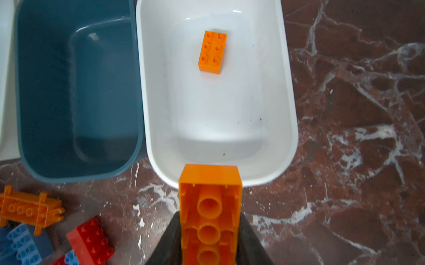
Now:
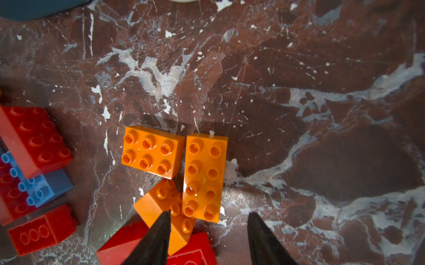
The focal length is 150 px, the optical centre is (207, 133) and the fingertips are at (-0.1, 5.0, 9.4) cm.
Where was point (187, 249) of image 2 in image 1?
out of view
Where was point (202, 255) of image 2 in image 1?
out of view
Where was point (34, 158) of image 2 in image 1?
[95, 261]
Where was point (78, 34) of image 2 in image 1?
[128, 172]
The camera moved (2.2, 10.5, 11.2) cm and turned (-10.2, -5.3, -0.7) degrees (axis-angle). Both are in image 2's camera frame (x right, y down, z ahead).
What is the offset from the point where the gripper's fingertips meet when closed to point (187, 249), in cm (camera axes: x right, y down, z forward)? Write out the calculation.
Same point in image 1: out of view, so can't triangulate
Depth ≈ 12.7 cm
Right of the camera ≈ -1.6 cm
Down from the camera ≈ 9.2 cm
From the fingertips = (right, down, depth) - fingertips = (-1.6, 9.2, 12.7) - (-0.1, 5.0, 9.4) = (-1.5, 4.2, 3.3) cm
If I closed now, would that point be between the fingertips? no
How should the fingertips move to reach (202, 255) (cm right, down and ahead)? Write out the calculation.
Same point in image 1: out of view, so can't triangulate
Depth ≈ 12.2 cm
Right of the camera ≈ -0.4 cm
Down from the camera ≈ 9.3 cm
From the fingertips = (right, down, depth) - fingertips = (-0.4, 9.3, 12.2) - (-0.1, 5.0, 9.4) = (-0.3, 4.3, 2.8) cm
If I closed now, would that point be between the fingertips? no
